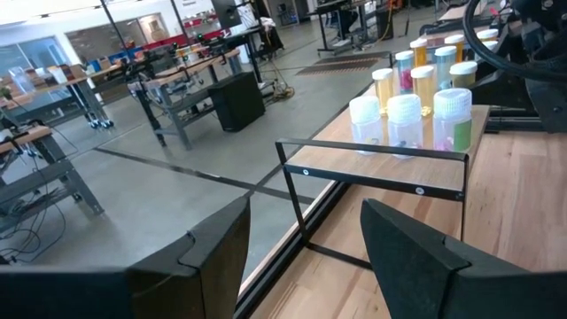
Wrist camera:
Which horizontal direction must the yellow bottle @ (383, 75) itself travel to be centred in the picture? Left.
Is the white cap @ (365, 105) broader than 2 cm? Yes.
